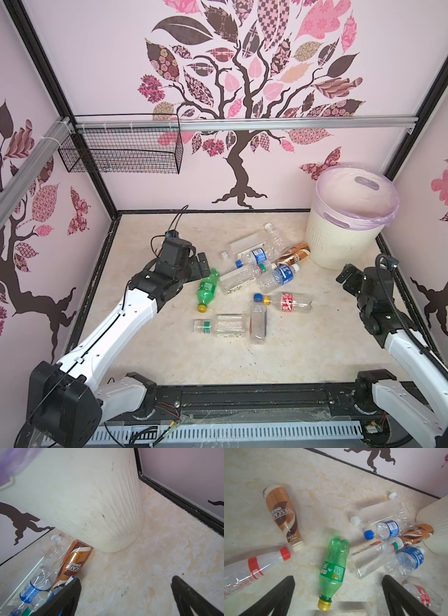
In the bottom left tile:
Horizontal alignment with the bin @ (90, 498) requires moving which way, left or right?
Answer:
Left.
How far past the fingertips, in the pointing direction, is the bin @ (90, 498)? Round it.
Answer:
7 cm.
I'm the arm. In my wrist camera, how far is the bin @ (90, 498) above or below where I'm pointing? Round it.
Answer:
6 cm up.
